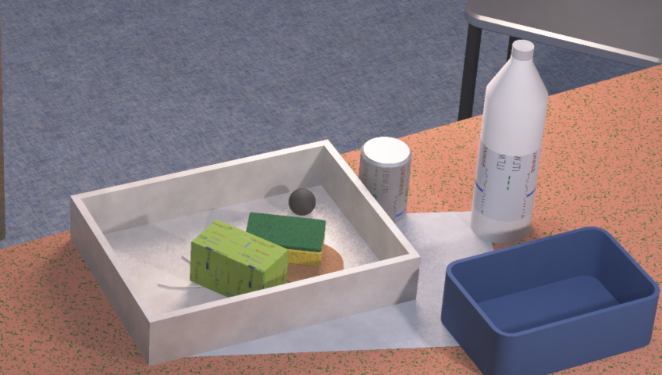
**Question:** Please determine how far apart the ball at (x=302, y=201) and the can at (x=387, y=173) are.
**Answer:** Approx. 0.13m.

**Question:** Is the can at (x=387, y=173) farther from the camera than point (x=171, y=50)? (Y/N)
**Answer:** N.

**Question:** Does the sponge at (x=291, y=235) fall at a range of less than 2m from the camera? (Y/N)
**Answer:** N.

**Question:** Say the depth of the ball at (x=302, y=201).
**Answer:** Approx. 3.41m.

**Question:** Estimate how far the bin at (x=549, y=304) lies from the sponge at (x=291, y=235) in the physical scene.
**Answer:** Approx. 0.37m.

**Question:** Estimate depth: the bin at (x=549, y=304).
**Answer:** Approx. 3.31m.

